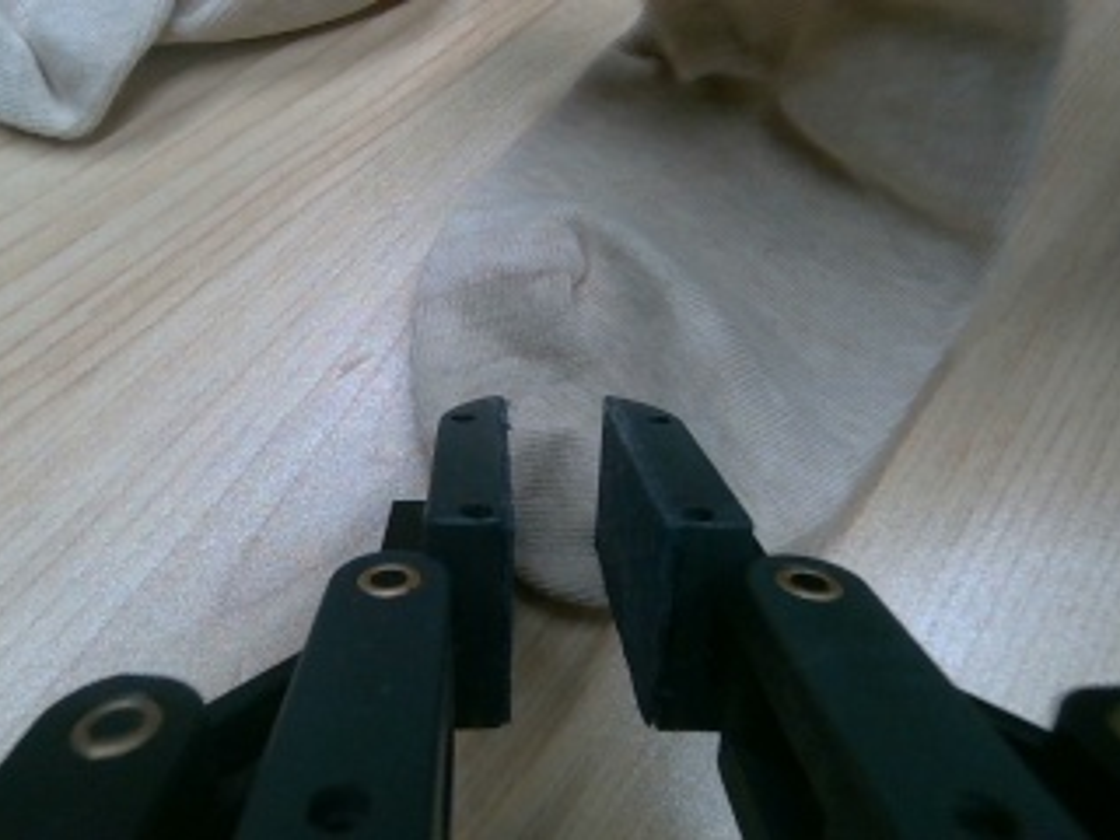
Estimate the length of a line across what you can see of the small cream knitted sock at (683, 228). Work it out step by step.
Actual span ≈ 8.4 cm
Opposite edges: (530, 135), (928, 376)
Span in the image = √((928 - 530)² + (376 - 135)²) = 465 px
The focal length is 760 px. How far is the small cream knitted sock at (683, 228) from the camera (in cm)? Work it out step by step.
Depth = focal length · actual span / span in the image = 760 · 8.4 / 465 = 13.7 cm
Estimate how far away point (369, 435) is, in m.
0.121
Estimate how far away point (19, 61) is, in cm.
14.0
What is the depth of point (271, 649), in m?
0.106
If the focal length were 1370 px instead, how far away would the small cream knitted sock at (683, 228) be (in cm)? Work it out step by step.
Depth = focal length · actual span / span in the image = 1370 · 8.4 / 465 = 24.7 cm
